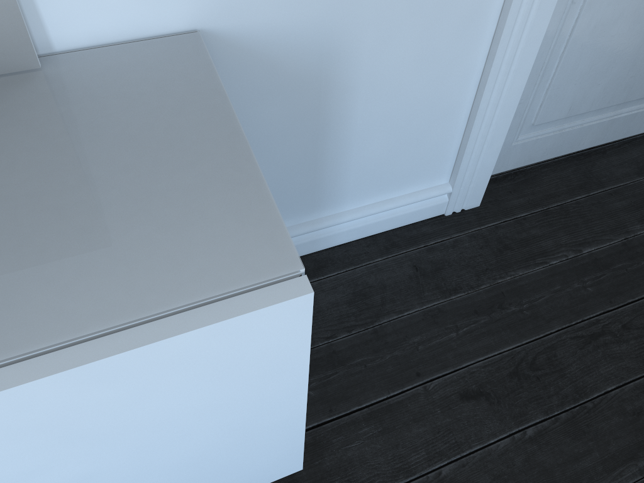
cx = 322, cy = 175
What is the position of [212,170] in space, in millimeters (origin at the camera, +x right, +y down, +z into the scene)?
(-2052, -88, 10353)

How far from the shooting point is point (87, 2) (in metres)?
0.86

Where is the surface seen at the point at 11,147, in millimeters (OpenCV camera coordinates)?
(-4880, -439, 8691)

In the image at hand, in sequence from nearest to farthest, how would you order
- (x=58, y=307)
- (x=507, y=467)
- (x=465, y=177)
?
(x=507, y=467), (x=465, y=177), (x=58, y=307)

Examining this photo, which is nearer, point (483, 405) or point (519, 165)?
point (483, 405)

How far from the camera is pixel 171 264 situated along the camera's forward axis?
32.1 feet

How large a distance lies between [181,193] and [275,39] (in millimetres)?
9415

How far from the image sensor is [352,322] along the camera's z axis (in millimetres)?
1389

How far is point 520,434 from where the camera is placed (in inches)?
47.9

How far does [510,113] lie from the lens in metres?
1.42

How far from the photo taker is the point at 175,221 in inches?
393

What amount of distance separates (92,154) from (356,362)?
9.09 metres

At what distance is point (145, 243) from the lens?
31.8 feet

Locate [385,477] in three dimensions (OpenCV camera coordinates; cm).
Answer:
(13, 62, 114)

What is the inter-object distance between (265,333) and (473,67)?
0.89 metres

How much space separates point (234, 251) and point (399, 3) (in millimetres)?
9480

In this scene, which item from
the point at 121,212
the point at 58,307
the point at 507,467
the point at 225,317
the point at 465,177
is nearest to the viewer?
the point at 225,317

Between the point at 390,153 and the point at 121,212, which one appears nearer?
the point at 390,153

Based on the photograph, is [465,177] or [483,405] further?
[465,177]

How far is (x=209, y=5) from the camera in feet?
3.07

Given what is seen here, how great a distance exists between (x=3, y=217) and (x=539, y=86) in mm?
8987

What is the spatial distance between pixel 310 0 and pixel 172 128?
9.53 metres

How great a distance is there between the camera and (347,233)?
60.2 inches
